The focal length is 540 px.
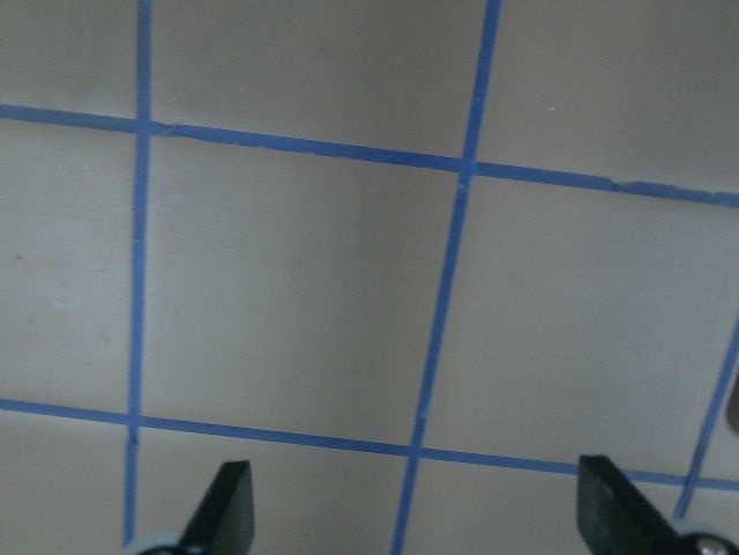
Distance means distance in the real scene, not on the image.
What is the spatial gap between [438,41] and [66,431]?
1.424 feet

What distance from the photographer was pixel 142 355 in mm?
437

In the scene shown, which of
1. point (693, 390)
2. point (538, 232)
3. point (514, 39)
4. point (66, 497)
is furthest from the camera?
point (66, 497)

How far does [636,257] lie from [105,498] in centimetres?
49.1

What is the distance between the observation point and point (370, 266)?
1.364 ft

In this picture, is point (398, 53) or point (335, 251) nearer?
point (398, 53)

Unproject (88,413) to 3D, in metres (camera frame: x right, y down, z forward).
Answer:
(-0.239, 0.114, 0.452)

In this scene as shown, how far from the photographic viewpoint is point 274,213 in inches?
15.95

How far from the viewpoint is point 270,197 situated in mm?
402

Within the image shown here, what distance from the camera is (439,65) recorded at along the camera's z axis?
14.83 inches

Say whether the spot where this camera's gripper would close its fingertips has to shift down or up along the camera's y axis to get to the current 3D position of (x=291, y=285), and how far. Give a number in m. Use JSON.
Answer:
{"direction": "up", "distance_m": 0.052}

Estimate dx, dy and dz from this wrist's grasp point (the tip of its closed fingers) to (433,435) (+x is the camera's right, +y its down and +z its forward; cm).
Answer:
(4.0, 7.6, 29.4)

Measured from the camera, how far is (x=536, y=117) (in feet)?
1.265

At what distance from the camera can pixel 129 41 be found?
37.4 centimetres

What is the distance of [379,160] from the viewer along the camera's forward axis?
0.394m

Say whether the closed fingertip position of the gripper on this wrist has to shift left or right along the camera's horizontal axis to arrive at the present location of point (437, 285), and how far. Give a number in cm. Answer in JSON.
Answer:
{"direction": "right", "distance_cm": 3.9}

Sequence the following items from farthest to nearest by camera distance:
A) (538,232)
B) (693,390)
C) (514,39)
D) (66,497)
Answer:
(66,497) > (693,390) > (538,232) > (514,39)

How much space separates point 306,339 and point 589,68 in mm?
289

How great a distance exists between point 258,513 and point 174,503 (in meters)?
0.074

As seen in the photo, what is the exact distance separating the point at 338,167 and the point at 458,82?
0.104m

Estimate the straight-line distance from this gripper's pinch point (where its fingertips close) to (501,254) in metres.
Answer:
0.278

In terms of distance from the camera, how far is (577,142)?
0.390m

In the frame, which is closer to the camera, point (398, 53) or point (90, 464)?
point (398, 53)

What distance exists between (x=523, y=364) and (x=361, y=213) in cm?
18.0

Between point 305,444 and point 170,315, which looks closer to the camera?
point 170,315

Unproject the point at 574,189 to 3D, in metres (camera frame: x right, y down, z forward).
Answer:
(0.150, -0.066, 0.399)

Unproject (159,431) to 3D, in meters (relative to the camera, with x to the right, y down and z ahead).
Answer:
(-0.180, 0.131, 0.456)
